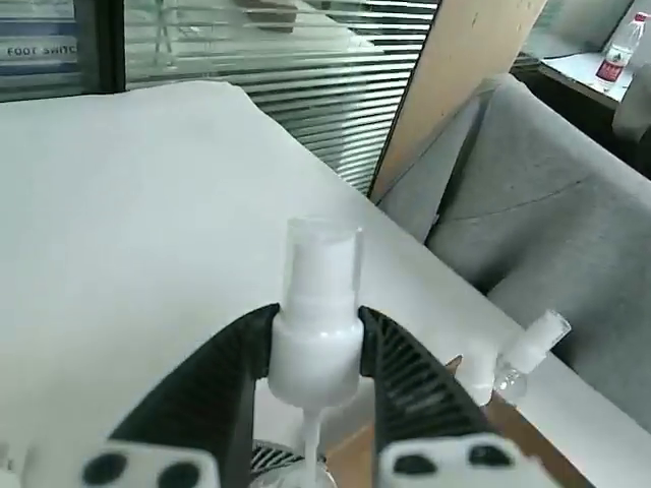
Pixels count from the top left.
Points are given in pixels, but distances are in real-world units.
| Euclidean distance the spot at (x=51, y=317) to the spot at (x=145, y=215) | 0.138 m |
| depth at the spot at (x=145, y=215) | 0.458 m |
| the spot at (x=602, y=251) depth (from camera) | 0.418 m |
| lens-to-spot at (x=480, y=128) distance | 0.457 m |
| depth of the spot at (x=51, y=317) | 0.354 m |
